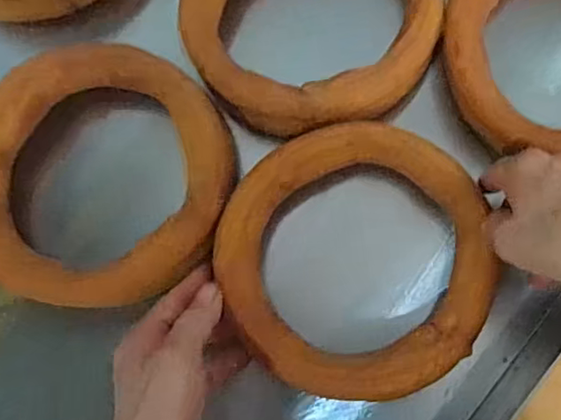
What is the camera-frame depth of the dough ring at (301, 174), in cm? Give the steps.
Opposite edges: (212, 261), (499, 261)
Real size across the line of sight ≈ 18.6 cm
Apparent size = 499 - 212 = 287 px
Focal length ≈ 610 px
Depth = focal length · real size / apparent size = 610 · 18.6 / 287 = 39.5 cm
